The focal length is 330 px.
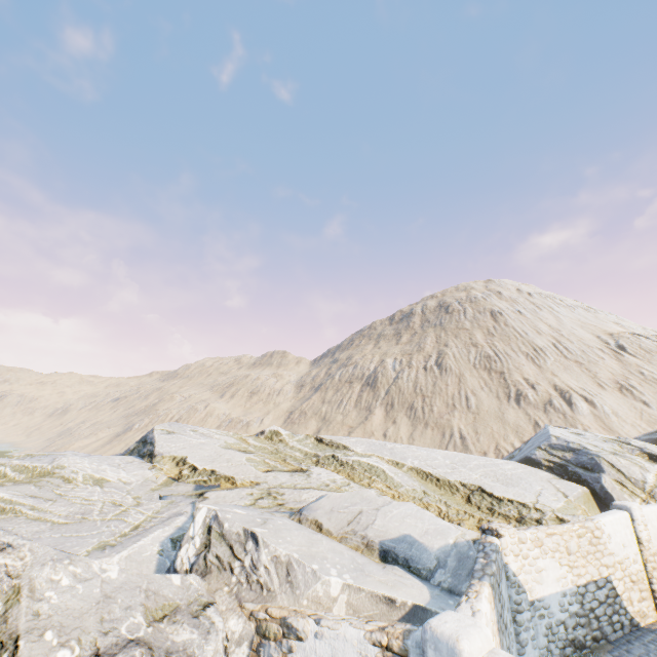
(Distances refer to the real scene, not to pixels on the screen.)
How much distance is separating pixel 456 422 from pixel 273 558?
46.7 m

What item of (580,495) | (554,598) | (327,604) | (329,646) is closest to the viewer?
(329,646)

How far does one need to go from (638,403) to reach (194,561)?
5813cm

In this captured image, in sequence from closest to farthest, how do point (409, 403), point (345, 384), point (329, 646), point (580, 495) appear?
point (329, 646)
point (580, 495)
point (409, 403)
point (345, 384)

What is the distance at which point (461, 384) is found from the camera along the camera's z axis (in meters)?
55.1

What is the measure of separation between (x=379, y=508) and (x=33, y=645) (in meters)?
7.48

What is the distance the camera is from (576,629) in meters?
9.02

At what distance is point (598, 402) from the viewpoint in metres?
43.8

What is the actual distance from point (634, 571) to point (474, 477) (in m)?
5.58

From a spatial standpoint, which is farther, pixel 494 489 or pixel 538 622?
pixel 494 489

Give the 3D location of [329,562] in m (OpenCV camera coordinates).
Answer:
(0.01, 4.62, 6.50)

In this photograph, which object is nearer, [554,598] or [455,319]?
[554,598]

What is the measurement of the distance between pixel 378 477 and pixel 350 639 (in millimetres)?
9813

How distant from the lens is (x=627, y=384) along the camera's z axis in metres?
47.7

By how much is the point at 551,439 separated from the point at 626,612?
1122 cm

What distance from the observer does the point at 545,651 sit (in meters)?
8.43

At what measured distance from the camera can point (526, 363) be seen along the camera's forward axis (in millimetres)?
56062

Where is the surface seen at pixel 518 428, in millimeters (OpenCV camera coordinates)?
(25144, 13216, 43375)

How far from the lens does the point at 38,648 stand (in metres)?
3.86

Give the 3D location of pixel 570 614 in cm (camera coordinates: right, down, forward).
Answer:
(669, 791, 909)

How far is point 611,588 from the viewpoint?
10008 mm

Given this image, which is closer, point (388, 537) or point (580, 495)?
point (388, 537)

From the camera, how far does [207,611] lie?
17.3 feet
